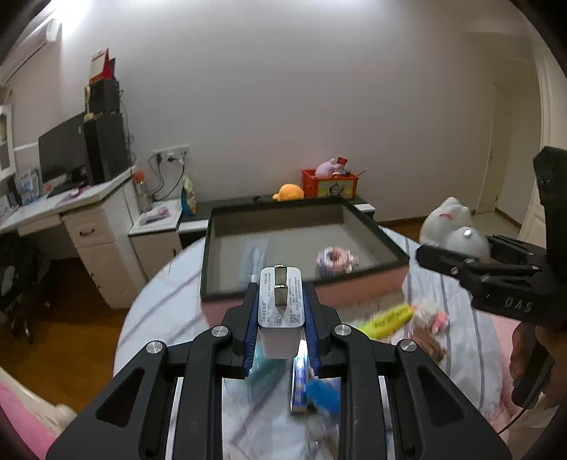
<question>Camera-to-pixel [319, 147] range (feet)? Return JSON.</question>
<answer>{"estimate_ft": 4.4}</answer>
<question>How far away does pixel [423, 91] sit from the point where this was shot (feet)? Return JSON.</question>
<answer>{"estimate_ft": 4.1}</answer>
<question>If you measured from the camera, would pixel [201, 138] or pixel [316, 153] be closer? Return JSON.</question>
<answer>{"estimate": "pixel [201, 138]"}</answer>
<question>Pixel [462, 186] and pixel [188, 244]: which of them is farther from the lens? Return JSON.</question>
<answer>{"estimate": "pixel [462, 186]"}</answer>
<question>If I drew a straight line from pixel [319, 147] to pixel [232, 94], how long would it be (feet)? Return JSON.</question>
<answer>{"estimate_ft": 2.2}</answer>
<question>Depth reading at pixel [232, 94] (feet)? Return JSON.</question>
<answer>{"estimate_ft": 3.5}</answer>
